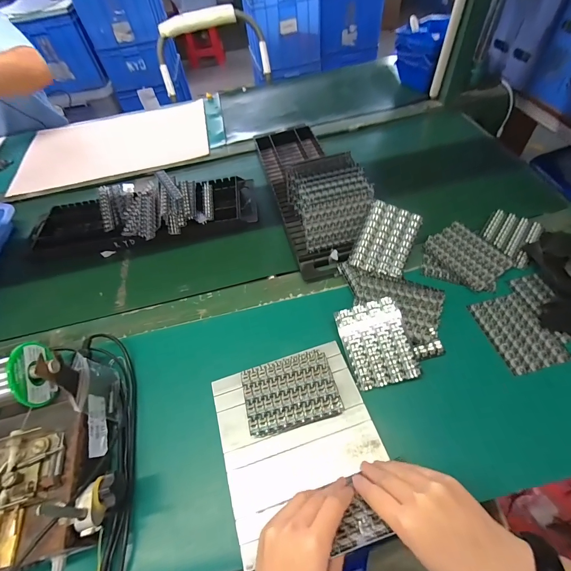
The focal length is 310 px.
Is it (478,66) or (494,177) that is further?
(478,66)

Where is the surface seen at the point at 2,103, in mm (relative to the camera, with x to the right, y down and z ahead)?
(-823, -528, 907)

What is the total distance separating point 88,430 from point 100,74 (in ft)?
8.03

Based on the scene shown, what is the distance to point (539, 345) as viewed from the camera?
0.42 metres

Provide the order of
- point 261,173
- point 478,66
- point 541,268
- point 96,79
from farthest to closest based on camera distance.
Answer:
point 96,79 > point 478,66 > point 261,173 > point 541,268

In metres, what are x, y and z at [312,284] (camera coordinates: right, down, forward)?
(0.045, -0.001, 0.510)

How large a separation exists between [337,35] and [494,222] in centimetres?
209.4

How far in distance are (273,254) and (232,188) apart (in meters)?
0.18

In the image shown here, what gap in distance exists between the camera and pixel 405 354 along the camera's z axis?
1.332 feet

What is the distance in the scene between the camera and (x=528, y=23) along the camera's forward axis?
728mm

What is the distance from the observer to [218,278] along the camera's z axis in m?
0.54

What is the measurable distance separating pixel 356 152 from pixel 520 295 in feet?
1.72

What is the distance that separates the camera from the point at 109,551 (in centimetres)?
32.2

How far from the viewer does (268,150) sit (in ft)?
2.43

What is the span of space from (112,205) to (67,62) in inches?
78.73

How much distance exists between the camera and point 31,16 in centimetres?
167.0

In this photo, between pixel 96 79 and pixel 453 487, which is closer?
pixel 453 487

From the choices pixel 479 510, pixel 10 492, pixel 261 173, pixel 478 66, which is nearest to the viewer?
pixel 479 510

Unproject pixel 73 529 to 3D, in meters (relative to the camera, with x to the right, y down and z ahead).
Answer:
(-0.200, 0.231, 0.295)

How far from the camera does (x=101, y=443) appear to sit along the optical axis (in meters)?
0.37

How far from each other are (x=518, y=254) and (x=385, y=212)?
225 mm

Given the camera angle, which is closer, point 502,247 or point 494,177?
point 502,247

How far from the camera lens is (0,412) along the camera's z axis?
351 millimetres
